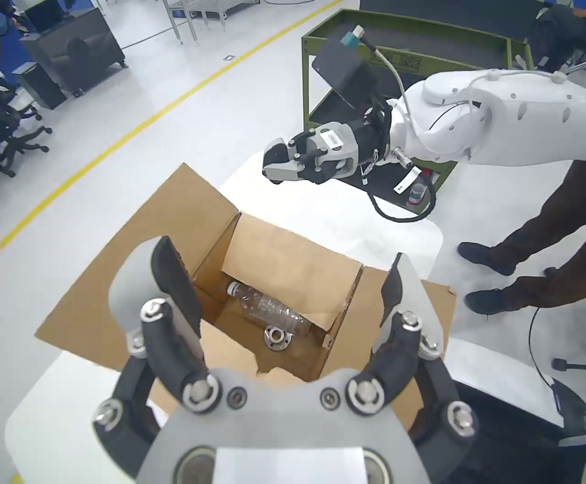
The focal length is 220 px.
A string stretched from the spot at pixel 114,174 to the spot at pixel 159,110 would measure 0.84 m.
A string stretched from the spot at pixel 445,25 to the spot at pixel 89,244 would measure 2.14 m.
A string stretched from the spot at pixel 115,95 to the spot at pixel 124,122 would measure 0.66 m.
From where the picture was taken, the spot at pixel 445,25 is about 0.73 m away.
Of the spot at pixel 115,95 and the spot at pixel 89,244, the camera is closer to the spot at pixel 89,244.
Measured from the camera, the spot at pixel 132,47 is 2.90 m away.
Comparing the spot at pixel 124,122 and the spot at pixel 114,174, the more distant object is the spot at pixel 124,122.
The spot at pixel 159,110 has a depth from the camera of 2.01 m.
